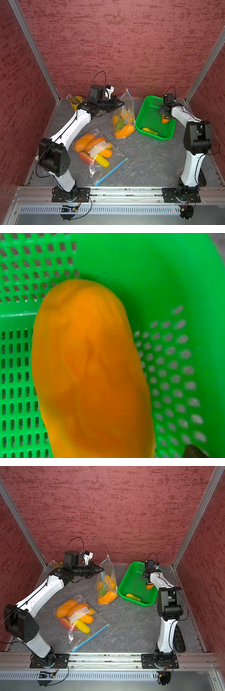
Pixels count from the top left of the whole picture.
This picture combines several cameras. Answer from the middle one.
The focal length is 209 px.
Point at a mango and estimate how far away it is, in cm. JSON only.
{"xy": [91, 400], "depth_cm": 11.1}
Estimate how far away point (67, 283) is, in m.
0.135
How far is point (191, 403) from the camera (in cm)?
10.8
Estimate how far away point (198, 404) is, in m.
0.104
